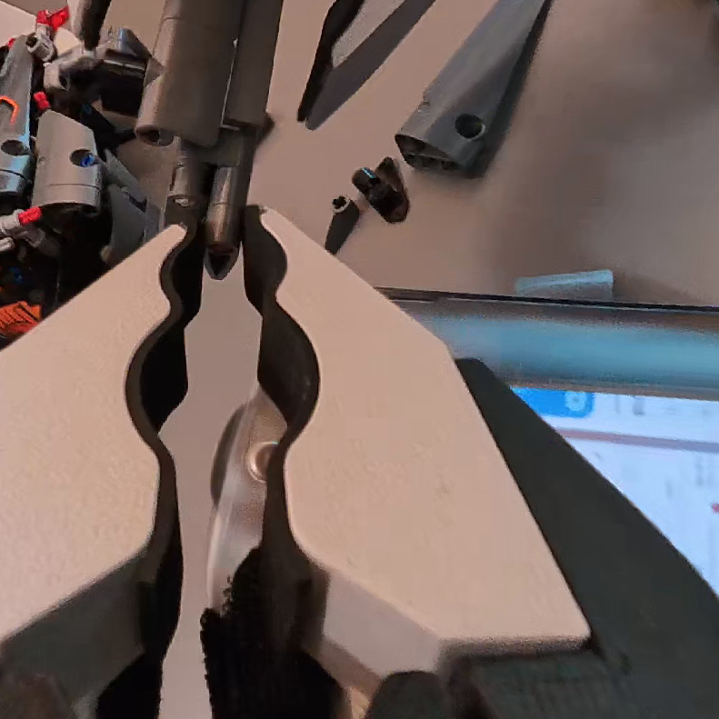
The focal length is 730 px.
Work out how far the surface at (172, 315) is from the camera's viewpoint. Report lengths in mm.

Around 101 mm

The surface at (320, 421) is how far from the camera? Report lengths in mm.

Around 87 mm

Identify the one closer to the camera: the surface at (524, 651) or the surface at (218, 246).

The surface at (524, 651)

Using depth, how far is the surface at (563, 483) from the surface at (99, 60)? Report lengths in mm.

Around 273 mm

I want to know how far the surface at (563, 483) is from the camera. Report lengths in mm.

Around 85 mm

Say whether the surface at (99, 60) sits closer to the lens than the surface at (570, 358) does.

Nope

